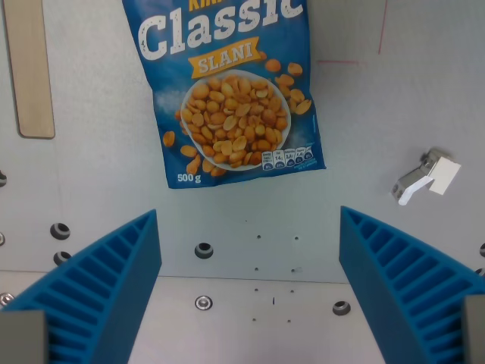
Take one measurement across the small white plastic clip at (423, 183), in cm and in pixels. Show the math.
True span ≈ 7.3 cm
Edge pixels: (402, 205), (450, 157)
Apparent span = √((450 − 402)² + (205 − 157)²) = 68 px
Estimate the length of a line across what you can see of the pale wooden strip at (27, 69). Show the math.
True span ≈ 3.9 cm
Edge pixels: (10, 71), (48, 67)
Apparent span = √((48 − 10)² + (71 − 67)²) = 38 px
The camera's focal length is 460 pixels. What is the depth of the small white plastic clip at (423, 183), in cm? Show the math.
Depth = focal length × true span ÷ apparent span = 460 × 7.3 ÷ 68 = 49.4 cm
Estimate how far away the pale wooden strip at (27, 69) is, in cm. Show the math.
Depth = focal length × true span ÷ apparent span = 460 × 3.9 ÷ 38 = 47.2 cm
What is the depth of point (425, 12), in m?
0.45
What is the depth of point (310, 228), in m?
0.56
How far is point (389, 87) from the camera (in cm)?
48.1
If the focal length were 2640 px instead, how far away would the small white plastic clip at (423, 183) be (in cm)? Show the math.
Depth = focal length × true span ÷ apparent span = 2640 × 7.3 ÷ 68 = 283.4 cm
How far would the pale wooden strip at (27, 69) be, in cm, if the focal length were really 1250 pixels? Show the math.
Depth = focal length × true span ÷ apparent span = 1250 × 3.9 ÷ 38 = 128.3 cm
